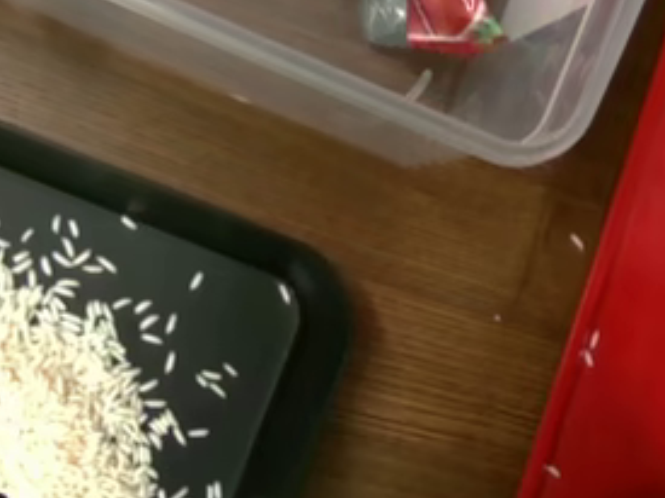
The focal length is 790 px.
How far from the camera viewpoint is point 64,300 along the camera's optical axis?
9.88 inches

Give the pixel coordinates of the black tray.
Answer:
(284, 327)

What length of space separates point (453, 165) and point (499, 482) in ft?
0.38

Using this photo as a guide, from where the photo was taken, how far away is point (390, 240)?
273mm

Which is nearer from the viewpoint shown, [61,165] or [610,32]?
[610,32]

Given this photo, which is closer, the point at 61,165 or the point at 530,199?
the point at 61,165

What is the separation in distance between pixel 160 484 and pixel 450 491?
99 mm

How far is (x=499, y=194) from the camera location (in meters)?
0.28

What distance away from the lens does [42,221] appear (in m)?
0.25

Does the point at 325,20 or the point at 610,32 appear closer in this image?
the point at 610,32

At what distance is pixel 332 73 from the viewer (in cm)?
17.6

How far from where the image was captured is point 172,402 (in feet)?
0.84

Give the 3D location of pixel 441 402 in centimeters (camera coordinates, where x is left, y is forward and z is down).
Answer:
(-3.9, 27.5, 5.4)

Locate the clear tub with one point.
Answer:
[600, 39]

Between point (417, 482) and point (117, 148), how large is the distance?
0.15 m

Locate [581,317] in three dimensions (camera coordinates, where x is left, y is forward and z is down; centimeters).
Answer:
(-9.1, 27.7, 2.5)

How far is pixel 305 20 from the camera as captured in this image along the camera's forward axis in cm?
27.0

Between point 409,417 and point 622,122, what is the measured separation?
0.14 metres

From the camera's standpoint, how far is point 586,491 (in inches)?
11.07
